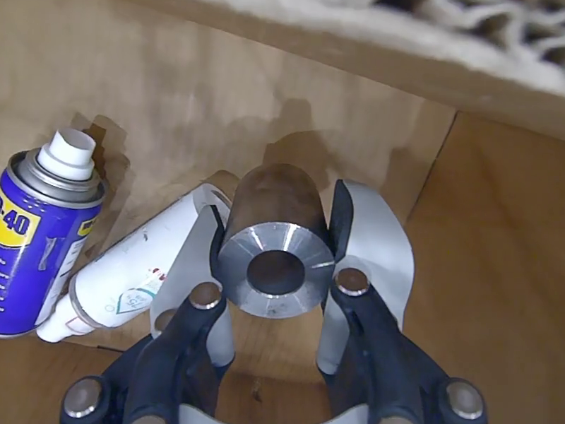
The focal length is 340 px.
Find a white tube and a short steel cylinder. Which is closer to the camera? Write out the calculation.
White tube: at (130, 271), depth ≈ 16.4 cm
Short steel cylinder: at (280, 257), depth ≈ 10.3 cm
Compare the depths: 10.3 < 16.4
Answer: short steel cylinder
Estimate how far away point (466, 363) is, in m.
0.14
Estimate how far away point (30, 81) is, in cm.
16.2
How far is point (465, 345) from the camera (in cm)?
14.4
